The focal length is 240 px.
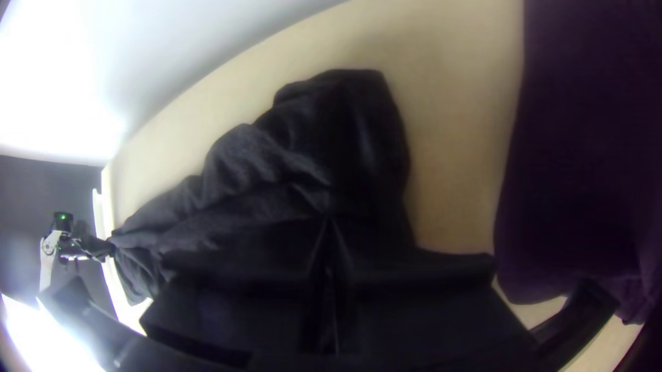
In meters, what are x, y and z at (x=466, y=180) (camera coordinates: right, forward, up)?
(0.066, 0.102, -0.011)

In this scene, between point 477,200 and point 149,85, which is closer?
point 477,200

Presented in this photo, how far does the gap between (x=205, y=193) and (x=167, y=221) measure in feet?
0.273

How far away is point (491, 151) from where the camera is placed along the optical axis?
0.097 m

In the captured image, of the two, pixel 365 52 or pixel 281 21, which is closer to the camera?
pixel 365 52

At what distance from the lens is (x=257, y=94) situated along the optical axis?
16.6 cm

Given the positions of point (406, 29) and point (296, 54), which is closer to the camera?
point (406, 29)

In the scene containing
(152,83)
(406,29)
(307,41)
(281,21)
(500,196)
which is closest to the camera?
(500,196)

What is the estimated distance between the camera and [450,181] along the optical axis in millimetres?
105

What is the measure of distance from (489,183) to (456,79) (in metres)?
0.056

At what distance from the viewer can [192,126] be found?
0.677ft

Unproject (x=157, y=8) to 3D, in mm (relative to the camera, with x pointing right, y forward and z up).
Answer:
(-214, 187, 184)

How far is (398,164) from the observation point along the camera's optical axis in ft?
0.349

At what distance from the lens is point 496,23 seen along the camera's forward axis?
96 millimetres

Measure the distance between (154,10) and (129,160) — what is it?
27.4 cm

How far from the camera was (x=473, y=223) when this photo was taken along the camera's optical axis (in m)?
0.098

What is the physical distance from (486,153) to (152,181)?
0.353 meters

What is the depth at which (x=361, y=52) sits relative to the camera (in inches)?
5.20

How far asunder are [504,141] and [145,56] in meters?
0.448

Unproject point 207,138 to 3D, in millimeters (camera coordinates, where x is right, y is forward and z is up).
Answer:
(-110, 191, 18)

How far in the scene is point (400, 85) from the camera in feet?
0.395

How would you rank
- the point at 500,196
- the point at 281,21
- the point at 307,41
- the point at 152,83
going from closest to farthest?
1. the point at 500,196
2. the point at 307,41
3. the point at 281,21
4. the point at 152,83

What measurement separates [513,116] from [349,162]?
0.287 feet
